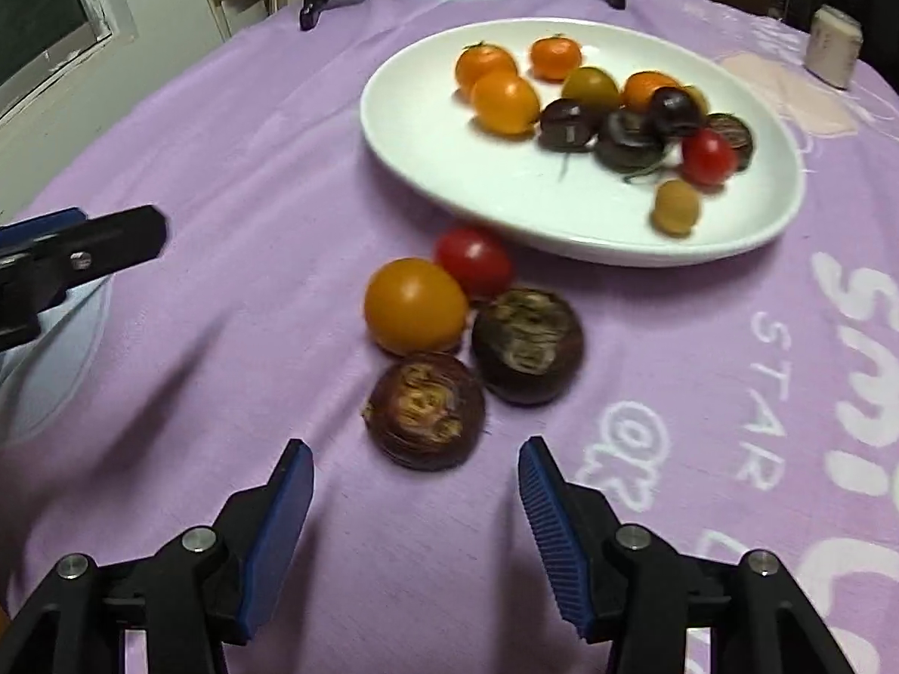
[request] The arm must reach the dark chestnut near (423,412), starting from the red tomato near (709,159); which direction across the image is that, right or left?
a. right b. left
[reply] b
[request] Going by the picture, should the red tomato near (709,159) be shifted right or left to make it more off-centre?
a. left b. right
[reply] b
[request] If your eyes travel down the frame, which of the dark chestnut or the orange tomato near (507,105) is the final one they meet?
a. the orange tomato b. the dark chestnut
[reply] b
